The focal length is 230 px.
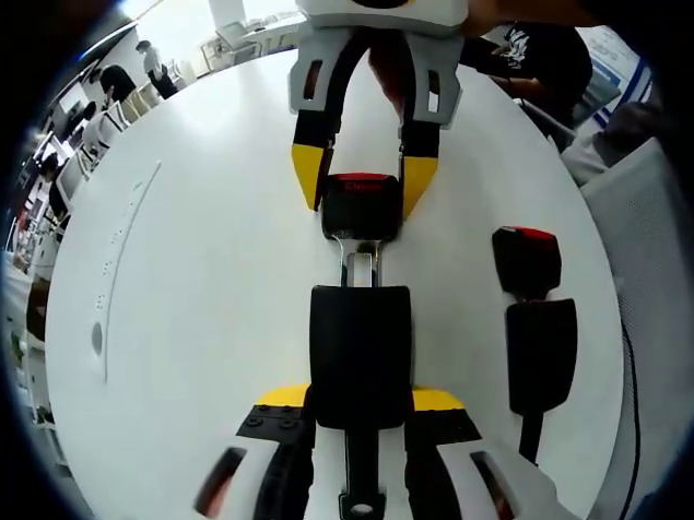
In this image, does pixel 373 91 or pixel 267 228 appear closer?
pixel 267 228

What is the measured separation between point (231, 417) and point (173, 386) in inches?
2.36

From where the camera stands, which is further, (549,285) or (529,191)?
(529,191)

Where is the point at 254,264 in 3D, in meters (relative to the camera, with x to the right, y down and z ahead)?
(-0.067, 0.003, 0.159)

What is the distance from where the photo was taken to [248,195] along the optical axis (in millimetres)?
186

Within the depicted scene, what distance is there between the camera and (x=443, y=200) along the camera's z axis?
171mm

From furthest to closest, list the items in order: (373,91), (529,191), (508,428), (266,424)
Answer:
1. (373,91)
2. (529,191)
3. (508,428)
4. (266,424)

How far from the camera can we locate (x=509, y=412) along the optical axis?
0.342 feet

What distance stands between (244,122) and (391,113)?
0.183 m

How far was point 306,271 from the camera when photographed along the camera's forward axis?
154 millimetres

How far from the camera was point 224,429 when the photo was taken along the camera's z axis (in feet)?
0.369

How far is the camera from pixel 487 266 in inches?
5.80

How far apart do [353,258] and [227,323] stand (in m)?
0.098

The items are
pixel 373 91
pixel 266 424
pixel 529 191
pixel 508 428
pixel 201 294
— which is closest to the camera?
pixel 266 424

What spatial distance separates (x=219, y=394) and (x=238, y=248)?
0.359ft

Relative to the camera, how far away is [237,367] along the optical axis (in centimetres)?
13.1

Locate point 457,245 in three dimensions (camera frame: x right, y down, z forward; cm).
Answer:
(8.0, -1.2, 15.5)

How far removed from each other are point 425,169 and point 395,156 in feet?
0.247

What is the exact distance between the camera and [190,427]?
111mm

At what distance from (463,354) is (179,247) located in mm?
243

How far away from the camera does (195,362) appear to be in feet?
0.434

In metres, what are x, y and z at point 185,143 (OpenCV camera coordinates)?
(-0.236, -0.174, 0.246)
